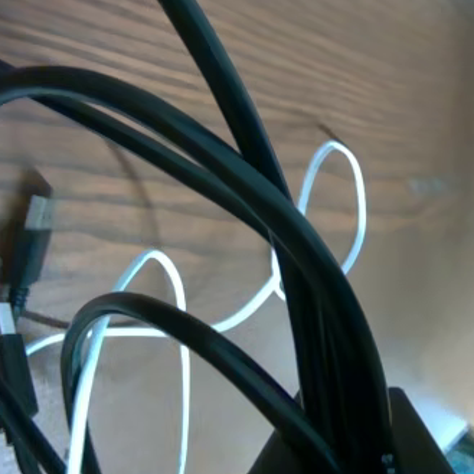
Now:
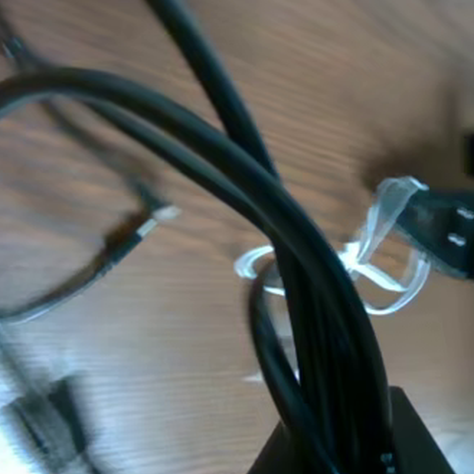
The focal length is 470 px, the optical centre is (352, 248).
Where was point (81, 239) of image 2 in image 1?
out of view
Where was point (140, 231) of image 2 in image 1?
out of view
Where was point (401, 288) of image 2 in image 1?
hidden
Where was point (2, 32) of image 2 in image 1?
out of view
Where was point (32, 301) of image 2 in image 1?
out of view
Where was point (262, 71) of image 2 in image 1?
out of view
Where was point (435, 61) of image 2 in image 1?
out of view
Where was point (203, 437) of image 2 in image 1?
out of view
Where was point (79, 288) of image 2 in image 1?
out of view
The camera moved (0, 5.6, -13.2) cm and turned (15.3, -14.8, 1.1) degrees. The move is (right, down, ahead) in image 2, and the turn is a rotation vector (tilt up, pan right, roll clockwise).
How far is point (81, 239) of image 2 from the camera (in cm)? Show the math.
Same point in image 1: out of view, so can't triangulate
Depth by eye ≈ 26.4 cm
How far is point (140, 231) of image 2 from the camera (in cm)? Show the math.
Same point in image 1: out of view, so can't triangulate
Depth by eye ≈ 28.4 cm
